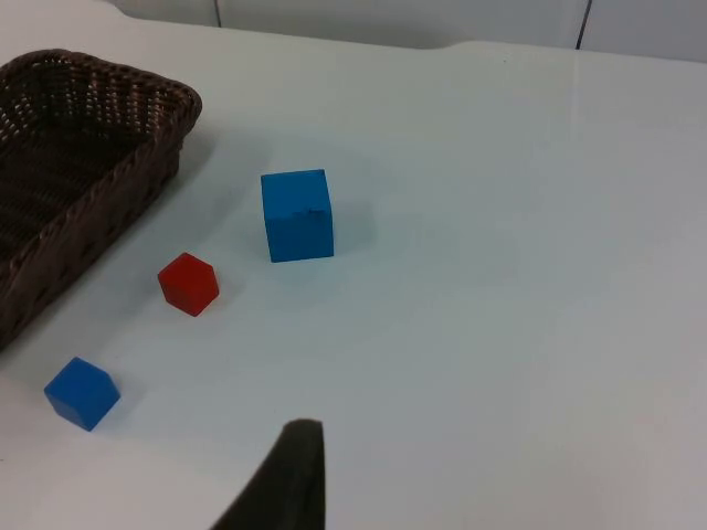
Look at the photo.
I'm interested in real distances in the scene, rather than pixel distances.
point-to-point distance the point at x=65, y=33–the point at x=526, y=367 - 0.611 m
point-to-point distance the point at x=616, y=193–the point at x=334, y=500 - 0.353 m
point-to-point distance the point at x=280, y=128–the point at x=262, y=362 - 0.263 m
the point at x=262, y=362 camera depth - 0.459 m
camera proximity the point at x=334, y=500 vs the point at x=280, y=128 - The point at x=334, y=500
sensor-to-point at x=616, y=193 distance - 0.567 m
the point at x=65, y=33 distance from viewpoint - 0.739 m
